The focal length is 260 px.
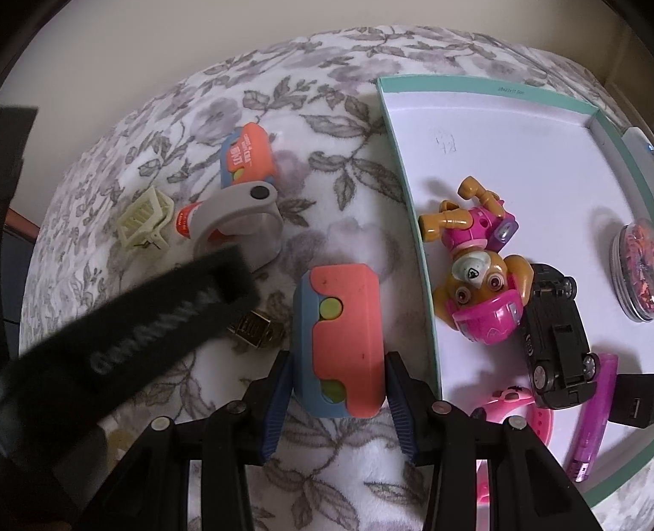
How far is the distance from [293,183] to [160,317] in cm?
13.3

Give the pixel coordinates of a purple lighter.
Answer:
(591, 419)

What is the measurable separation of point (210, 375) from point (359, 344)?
96 mm

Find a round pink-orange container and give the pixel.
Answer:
(642, 274)

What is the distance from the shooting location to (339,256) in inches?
5.63

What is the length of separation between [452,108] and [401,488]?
25.3 centimetres

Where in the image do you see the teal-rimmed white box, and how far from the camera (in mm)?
[416,227], 105 mm

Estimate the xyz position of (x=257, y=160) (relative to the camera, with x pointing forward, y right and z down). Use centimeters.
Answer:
(15.7, -4.5, -6.9)

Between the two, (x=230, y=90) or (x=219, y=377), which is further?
(x=230, y=90)

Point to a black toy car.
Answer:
[557, 334]

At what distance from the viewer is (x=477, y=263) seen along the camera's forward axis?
0.09 metres

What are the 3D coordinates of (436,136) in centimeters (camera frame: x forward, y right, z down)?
(15.4, 7.4, -9.0)

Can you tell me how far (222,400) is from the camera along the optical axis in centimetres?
13.1

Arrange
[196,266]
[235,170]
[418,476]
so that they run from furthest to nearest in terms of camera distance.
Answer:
[235,170], [418,476], [196,266]

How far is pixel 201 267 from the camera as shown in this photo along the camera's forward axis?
0.07 meters

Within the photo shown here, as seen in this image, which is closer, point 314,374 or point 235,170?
point 314,374

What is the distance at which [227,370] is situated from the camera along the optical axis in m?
0.14

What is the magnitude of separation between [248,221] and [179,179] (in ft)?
0.44

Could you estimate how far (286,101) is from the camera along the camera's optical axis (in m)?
0.20

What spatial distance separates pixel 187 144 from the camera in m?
0.22

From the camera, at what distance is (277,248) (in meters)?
0.15
